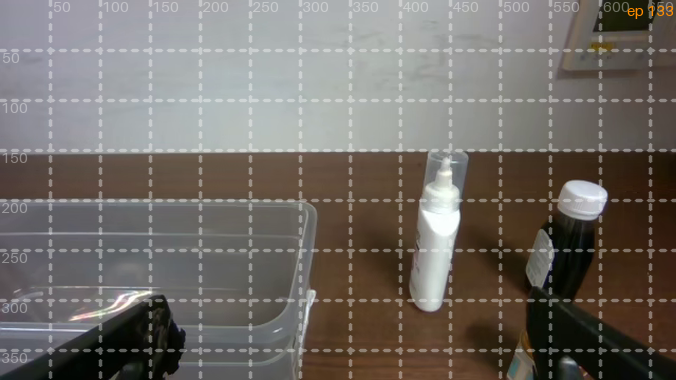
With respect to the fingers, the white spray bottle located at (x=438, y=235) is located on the right.
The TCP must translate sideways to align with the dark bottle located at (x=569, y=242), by 0.190 m to the right.
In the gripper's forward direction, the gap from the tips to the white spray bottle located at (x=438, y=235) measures 0.150 m.
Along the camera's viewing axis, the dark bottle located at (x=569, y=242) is 0.276 m out.
